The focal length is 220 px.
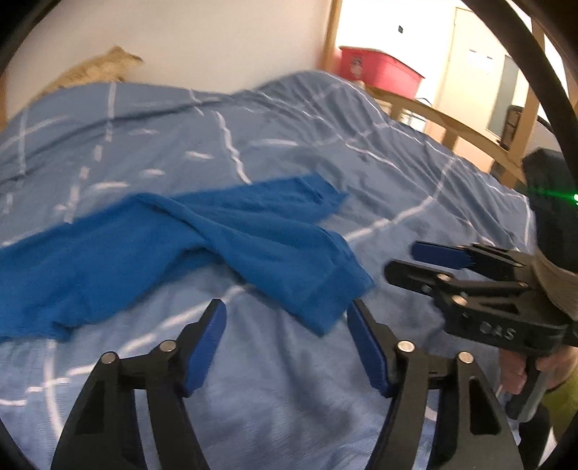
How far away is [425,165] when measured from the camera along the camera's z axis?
489 millimetres

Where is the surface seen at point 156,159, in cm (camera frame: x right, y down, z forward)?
(-23.4, -15.6, 33.2)

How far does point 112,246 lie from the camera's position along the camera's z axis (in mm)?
198

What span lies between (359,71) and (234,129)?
985mm

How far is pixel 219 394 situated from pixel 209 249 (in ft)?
0.42

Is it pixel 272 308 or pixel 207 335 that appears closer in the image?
pixel 207 335

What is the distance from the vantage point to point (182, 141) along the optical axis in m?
0.38

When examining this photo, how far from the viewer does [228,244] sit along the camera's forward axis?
20.4 centimetres

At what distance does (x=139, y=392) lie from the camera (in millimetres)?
114

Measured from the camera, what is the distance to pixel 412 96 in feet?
3.36

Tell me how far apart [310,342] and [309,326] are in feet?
0.05

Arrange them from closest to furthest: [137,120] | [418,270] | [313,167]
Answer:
[418,270] → [313,167] → [137,120]

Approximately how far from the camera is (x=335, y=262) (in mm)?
226

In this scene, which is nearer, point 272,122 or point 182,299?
point 182,299

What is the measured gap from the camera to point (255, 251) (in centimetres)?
21.0

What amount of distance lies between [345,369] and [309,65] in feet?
4.58

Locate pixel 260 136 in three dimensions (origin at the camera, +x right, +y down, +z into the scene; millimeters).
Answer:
(-57, -244, 451)

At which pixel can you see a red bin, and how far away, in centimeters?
(379, 68), 80.6 centimeters
